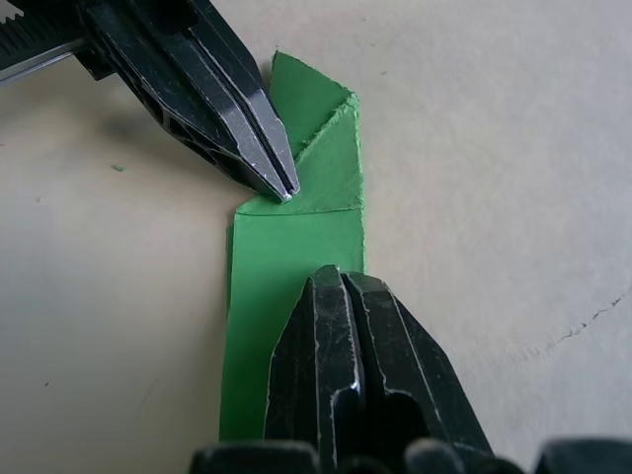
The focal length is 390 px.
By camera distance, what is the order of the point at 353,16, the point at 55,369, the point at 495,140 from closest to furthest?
the point at 55,369 < the point at 495,140 < the point at 353,16

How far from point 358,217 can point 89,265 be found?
0.255 ft

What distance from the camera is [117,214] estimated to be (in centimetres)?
11.5

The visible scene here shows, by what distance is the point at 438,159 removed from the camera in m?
0.12

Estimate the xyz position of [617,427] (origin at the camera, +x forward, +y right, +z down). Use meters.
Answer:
(0.086, 0.069, 0.044)

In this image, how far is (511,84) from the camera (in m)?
0.13

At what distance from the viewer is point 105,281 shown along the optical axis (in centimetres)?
10.6

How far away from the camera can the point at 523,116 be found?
125 mm

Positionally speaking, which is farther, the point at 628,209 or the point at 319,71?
the point at 319,71

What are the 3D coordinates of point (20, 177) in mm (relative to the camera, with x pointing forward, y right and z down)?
(121, -94, -18)

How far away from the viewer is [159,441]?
0.09m

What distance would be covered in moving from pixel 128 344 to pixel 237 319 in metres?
0.03

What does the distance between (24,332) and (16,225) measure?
34 millimetres

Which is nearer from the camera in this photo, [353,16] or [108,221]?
[108,221]

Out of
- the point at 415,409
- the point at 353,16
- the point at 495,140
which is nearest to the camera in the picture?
the point at 415,409

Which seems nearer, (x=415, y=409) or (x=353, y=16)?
(x=415, y=409)

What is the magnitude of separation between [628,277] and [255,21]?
0.15 meters

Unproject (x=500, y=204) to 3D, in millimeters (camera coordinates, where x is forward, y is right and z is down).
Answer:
(112, 54, -9)

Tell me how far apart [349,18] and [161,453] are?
155 mm

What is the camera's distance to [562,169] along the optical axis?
116 millimetres

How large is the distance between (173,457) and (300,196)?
7.4 cm

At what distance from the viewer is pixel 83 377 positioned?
0.313ft

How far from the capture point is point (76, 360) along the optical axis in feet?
0.32
